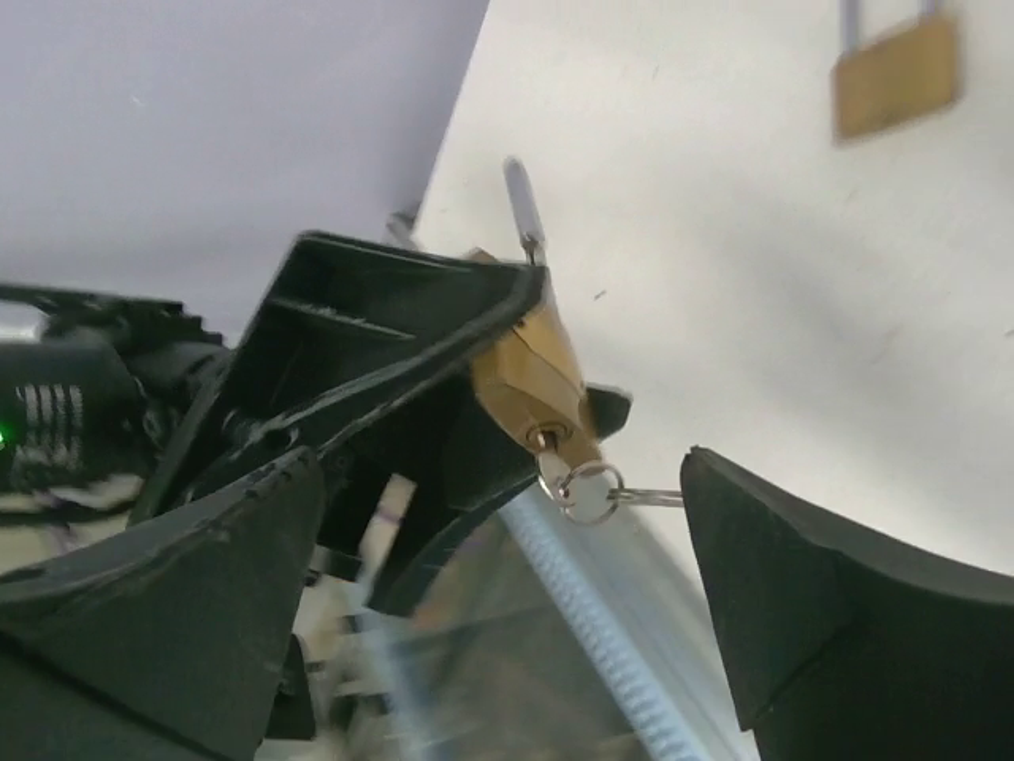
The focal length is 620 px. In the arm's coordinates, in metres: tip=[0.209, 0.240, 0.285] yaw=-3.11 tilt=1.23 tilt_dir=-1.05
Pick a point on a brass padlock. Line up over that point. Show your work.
Brass padlock: at (892, 80)
Where the gripper would land: (923, 454)
Gap right in the image ≈ 0.004 m
Gap up in the image ≈ 0.193 m
Image right, in the arm's axes = (cos(yaw), sin(yaw)) = (cos(-3.11), sin(-3.11)) = (-1.000, -0.032)
Image up, in the arm's axes = (-sin(yaw), cos(yaw)) = (0.032, -1.000)
Move = gap right × image right + gap up × image up = 0.004 × (-1.000, -0.032) + 0.193 × (0.032, -1.000) = (0.002, -0.193) m
Target = tip + move = (0.209, 0.240) + (0.002, -0.193) = (0.211, 0.047) m
Length of the move = √(0.002² + (-0.193)²) = 0.193 m
Lined up to begin with (within 0.02 m)? 0.193 ≥ 0.02, so no
